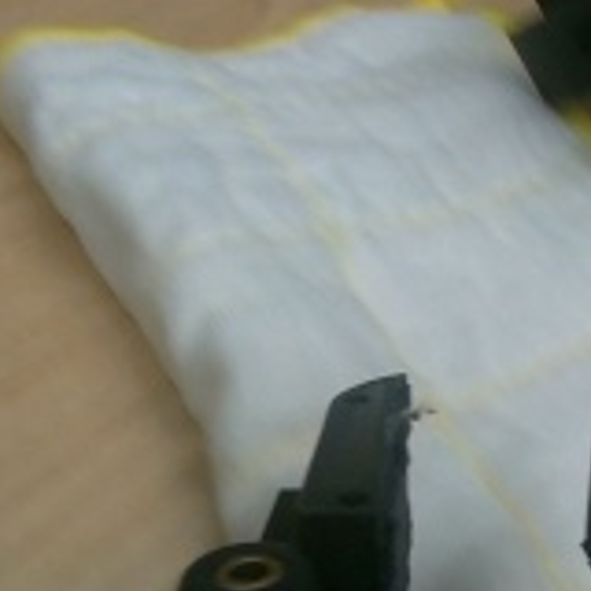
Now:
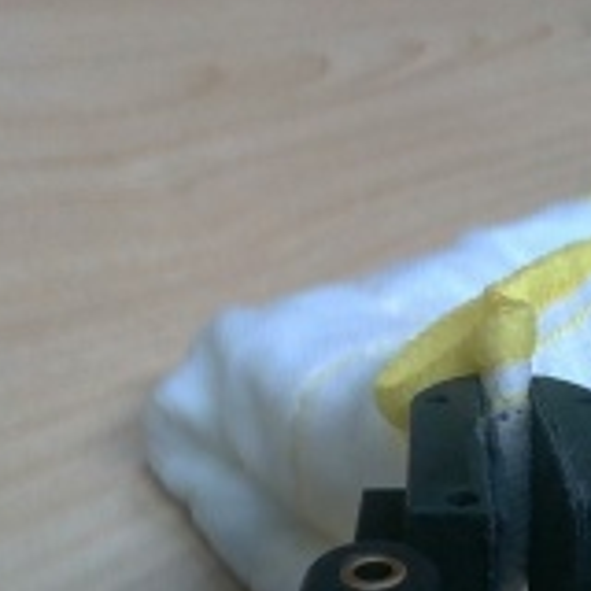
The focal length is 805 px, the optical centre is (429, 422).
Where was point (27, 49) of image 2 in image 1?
out of view
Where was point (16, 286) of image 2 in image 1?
out of view
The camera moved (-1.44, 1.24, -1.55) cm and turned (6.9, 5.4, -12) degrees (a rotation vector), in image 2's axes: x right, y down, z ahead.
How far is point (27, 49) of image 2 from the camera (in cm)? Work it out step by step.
Same point in image 1: out of view, so can't triangulate
Depth by eye ≈ 22.2 cm
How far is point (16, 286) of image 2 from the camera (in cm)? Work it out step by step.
Same point in image 1: out of view, so can't triangulate
Depth by eye ≈ 17.0 cm
